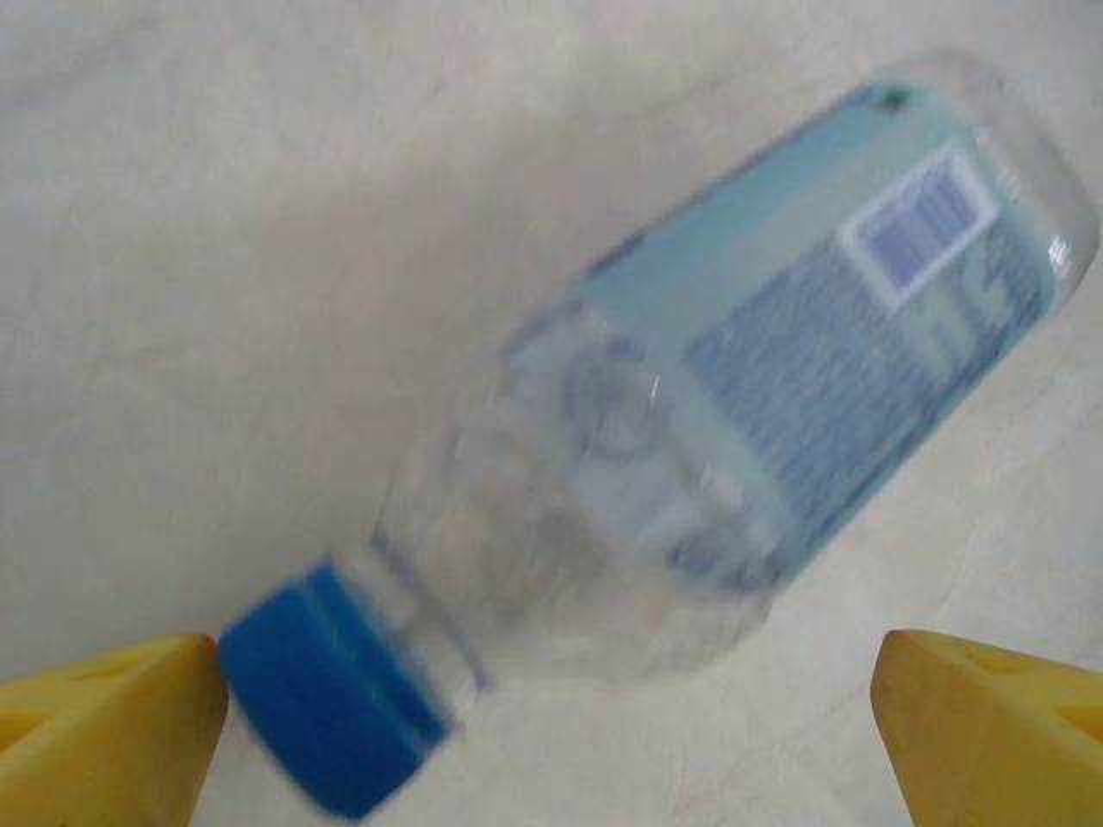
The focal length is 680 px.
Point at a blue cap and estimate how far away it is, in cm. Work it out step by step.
Location: (328, 690)
Edges: (262, 603), (400, 787)
Apparent span = √((400 - 262)² + (787 - 603)²) = 230 px
Physical span ≈ 2.9 cm
Depth = focal length × physical span / apparent span = 680 × 2.9 / 230 = 8.6 cm
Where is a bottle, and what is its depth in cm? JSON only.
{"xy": [683, 422], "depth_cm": 8.6}
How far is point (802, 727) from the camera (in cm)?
14.6
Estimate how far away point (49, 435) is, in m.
0.113
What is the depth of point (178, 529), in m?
0.117
